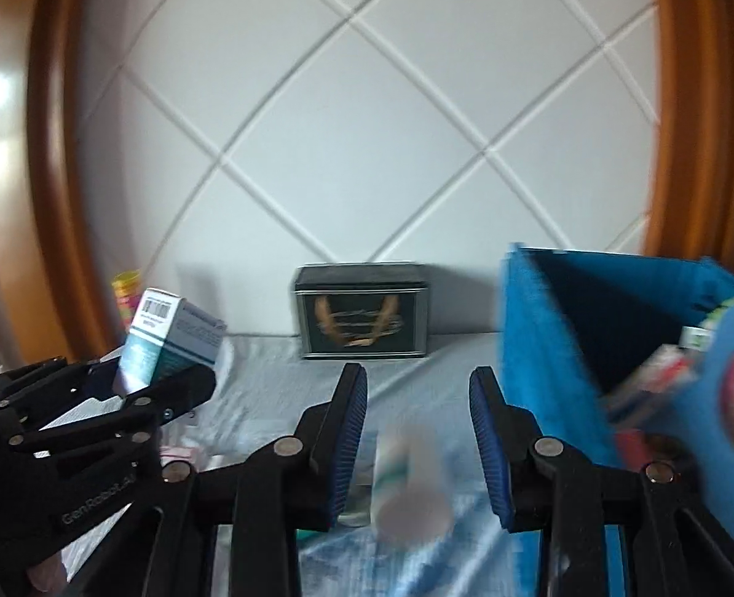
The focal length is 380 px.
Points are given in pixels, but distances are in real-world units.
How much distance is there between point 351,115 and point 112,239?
28.18 inches

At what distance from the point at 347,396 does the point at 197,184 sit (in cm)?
85.6

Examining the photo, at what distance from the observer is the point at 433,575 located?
376 mm

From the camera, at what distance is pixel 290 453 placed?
0.251 ft

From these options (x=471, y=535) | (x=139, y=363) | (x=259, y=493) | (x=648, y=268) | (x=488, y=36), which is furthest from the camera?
(x=488, y=36)

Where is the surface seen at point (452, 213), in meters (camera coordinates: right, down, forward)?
(0.190, -0.189, 0.815)

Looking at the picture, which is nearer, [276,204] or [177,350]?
[177,350]

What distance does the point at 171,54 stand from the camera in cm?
66.7

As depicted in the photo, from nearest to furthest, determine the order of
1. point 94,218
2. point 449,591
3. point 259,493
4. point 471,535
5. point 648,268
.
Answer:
point 259,493 → point 449,591 → point 471,535 → point 648,268 → point 94,218

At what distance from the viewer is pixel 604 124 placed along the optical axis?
0.698 metres

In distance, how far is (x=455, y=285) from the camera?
34.83 inches

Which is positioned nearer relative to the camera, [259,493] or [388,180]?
[259,493]

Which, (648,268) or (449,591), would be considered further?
(648,268)

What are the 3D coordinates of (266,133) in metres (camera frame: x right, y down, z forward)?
(-0.228, -0.352, 0.751)

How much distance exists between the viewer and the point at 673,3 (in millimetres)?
440

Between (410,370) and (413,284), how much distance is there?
7.18 inches

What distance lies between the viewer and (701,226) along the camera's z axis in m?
0.642

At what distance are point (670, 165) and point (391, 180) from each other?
66.4 cm

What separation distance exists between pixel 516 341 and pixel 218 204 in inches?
27.73

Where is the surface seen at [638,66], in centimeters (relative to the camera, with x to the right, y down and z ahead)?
(65.3, -57.5, 62.0)

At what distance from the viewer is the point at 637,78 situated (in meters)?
0.635

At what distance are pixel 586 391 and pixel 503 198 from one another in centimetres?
64.5

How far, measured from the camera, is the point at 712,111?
0.519m
